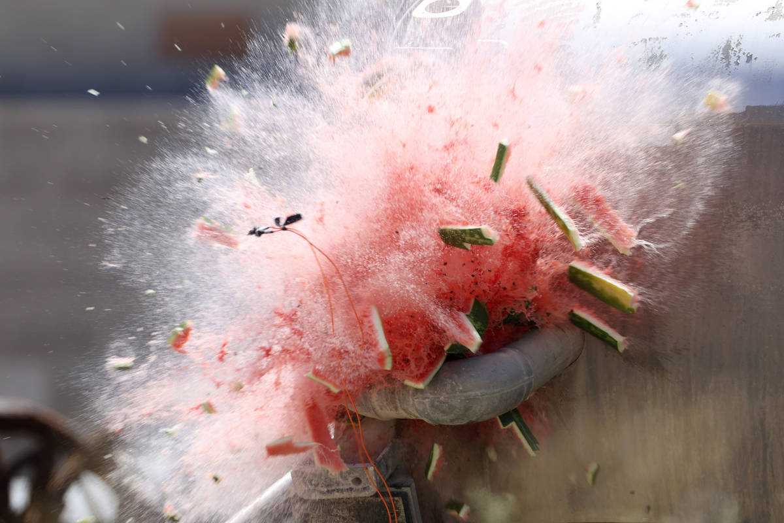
The spot at pixel (176, 389) farther than the watermelon rind fragment at (556, 214) by?
~0.101 m
Can you tell how far the curved metal pipe at (479, 381) is from the camera?
~0.648 m
How far away does the flying watermelon chunk at (604, 217) sit from the point where this was shot?
~0.705 m
Give me the depth of the spot at pixel (730, 299).
~0.776 m
